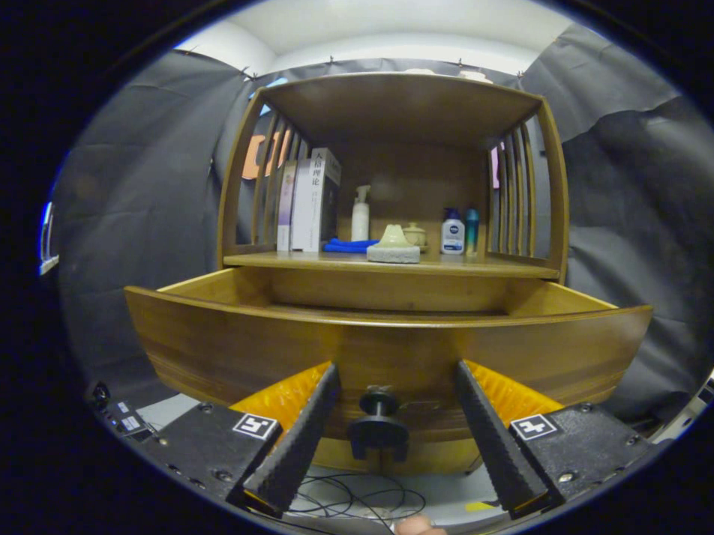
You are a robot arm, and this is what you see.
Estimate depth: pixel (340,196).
The depth is 65.9 cm.
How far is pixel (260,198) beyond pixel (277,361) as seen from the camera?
Pixel (260,198) sits 30.6 cm further back.
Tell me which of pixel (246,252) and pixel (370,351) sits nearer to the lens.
Pixel (370,351), by the look of it.
